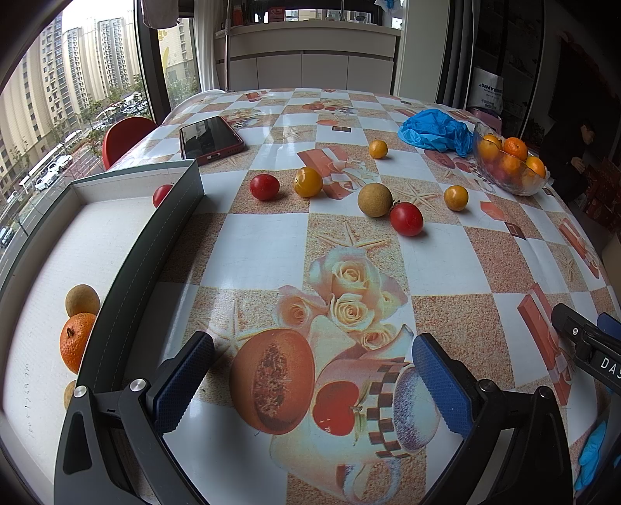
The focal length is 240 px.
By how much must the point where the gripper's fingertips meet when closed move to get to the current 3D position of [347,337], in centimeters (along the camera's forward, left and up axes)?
(-1.5, -1.7, -0.1)

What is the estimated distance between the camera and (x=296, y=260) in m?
0.144

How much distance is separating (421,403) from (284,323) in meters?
0.080

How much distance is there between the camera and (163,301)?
0.406 ft

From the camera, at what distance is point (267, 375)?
102 millimetres

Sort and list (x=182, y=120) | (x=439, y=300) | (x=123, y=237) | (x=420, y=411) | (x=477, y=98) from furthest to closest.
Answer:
(x=477, y=98)
(x=182, y=120)
(x=123, y=237)
(x=439, y=300)
(x=420, y=411)

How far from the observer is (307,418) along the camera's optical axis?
3.56 inches

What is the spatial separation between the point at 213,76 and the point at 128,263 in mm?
1634

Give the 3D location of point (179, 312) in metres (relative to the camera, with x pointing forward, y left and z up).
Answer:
(0.120, 0.077, -0.027)

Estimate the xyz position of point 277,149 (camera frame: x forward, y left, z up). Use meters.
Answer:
(0.240, 0.039, 0.127)

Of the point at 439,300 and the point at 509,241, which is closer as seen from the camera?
the point at 439,300

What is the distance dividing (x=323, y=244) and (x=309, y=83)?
1.537 m

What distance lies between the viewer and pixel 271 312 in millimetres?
123

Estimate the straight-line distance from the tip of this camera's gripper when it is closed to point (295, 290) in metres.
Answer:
0.023

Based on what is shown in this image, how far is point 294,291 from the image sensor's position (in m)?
0.131

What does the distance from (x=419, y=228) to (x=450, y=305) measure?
0.055 meters

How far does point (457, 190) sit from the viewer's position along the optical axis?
0.548ft

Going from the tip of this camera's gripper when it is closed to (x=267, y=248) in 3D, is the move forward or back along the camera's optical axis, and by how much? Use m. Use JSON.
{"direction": "forward", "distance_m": 0.020}

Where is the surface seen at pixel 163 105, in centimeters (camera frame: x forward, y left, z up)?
(86.8, 79.5, 85.0)

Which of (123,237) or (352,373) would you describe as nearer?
(352,373)

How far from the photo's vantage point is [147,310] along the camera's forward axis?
0.119m

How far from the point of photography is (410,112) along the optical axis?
37.6 cm

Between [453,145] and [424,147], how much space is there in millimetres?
50

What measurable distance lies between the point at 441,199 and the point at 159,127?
474 mm

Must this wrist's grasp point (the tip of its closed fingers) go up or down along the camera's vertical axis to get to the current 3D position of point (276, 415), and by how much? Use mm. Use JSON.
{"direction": "down", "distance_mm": 32}

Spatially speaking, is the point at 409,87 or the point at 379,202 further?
the point at 409,87

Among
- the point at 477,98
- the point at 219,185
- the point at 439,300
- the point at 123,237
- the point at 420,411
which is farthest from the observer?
the point at 477,98
